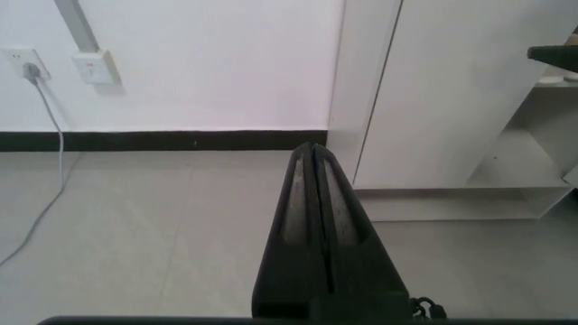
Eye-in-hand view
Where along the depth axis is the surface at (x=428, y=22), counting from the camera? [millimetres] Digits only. 412
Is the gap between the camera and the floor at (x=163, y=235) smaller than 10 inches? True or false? False
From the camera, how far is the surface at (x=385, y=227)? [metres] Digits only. 0.785
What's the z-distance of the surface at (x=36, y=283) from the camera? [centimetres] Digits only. 64.2
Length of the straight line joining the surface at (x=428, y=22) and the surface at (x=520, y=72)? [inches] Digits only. 8.1
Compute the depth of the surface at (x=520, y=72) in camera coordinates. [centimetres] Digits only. 47.9
